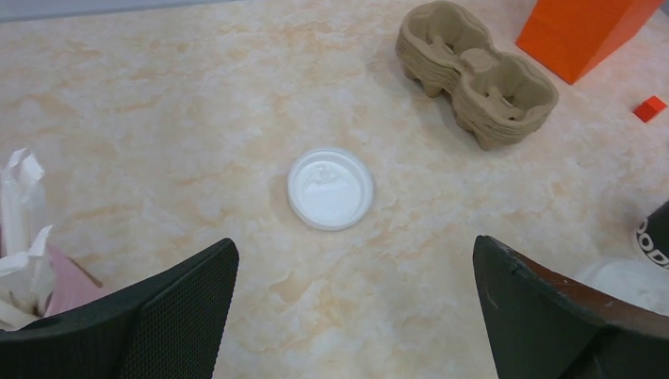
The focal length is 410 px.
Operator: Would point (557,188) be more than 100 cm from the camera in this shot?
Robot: No.
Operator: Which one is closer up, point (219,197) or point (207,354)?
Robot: Point (207,354) is nearer the lens.
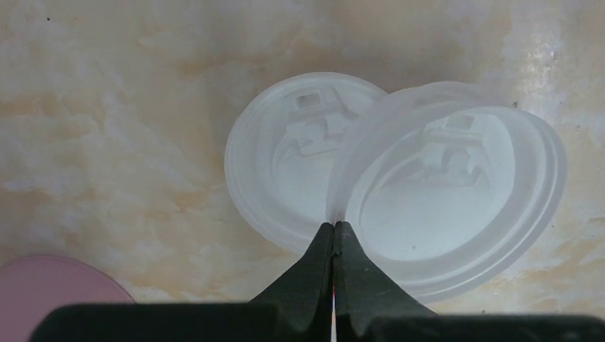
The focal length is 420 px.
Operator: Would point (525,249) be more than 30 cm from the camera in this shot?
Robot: No.
